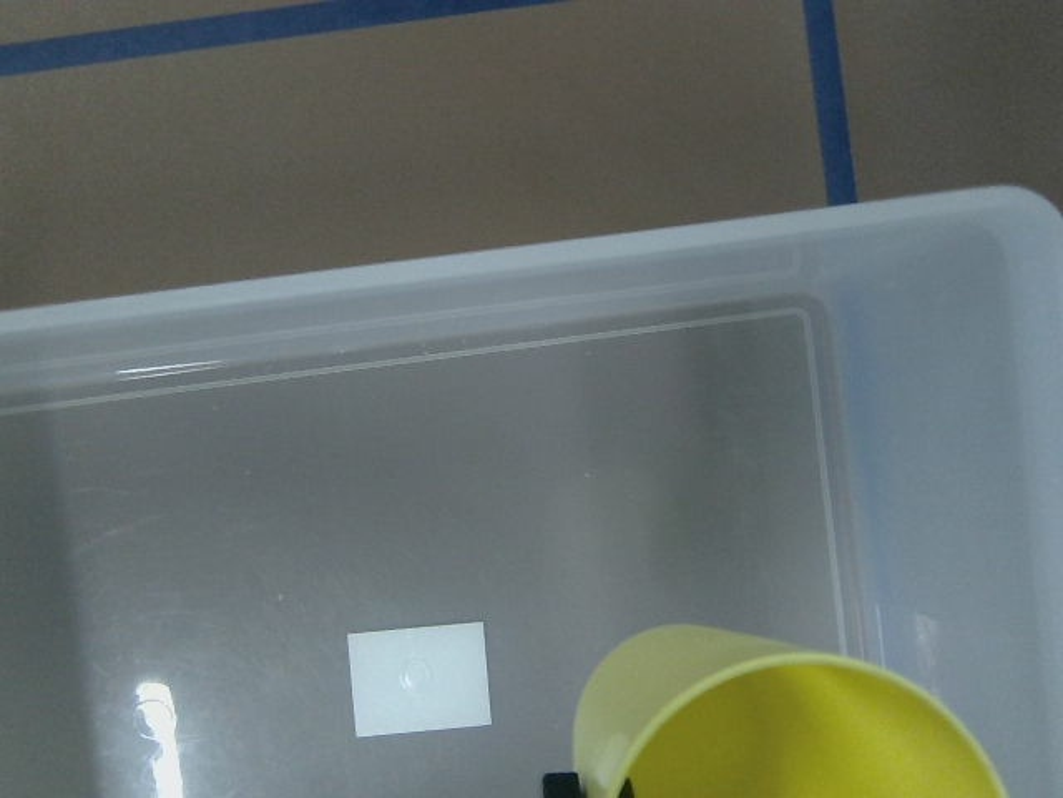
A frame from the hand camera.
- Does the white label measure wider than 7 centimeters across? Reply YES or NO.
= NO.
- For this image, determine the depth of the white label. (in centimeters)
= 25.8
